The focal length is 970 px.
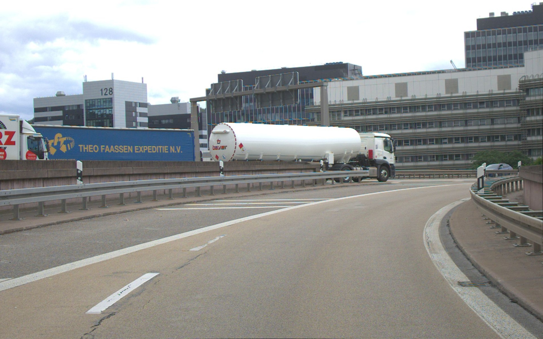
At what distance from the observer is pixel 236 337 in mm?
8135

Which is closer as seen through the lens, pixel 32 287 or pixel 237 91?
pixel 32 287

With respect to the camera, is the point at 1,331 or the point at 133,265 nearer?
the point at 1,331

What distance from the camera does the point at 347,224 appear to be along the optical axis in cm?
2160

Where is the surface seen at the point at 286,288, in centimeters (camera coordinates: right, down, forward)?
(20, 141, 1128)

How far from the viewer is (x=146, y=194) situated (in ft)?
92.1

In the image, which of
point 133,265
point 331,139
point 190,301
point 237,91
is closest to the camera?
point 190,301

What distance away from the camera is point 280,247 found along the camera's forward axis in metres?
16.1

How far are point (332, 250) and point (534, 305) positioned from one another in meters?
6.33

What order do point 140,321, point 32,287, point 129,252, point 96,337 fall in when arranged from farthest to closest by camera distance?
point 129,252 > point 32,287 > point 140,321 > point 96,337

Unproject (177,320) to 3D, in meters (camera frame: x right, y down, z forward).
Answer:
(-0.86, 1.42, 8.96)

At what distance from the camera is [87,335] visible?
818 centimetres

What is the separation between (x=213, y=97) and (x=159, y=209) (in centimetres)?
5435

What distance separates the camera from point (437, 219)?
2400 centimetres

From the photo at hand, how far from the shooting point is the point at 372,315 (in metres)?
9.46

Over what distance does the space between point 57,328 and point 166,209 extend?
17420 mm

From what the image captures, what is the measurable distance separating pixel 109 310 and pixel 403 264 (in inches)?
219

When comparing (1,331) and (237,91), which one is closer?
(1,331)

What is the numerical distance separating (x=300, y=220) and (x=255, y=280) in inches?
430

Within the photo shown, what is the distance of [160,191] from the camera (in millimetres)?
31889

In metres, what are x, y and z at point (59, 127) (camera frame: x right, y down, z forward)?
(-13.32, -2.45, 61.42)

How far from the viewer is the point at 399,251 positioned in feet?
52.1

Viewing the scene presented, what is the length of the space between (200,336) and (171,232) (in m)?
10.7
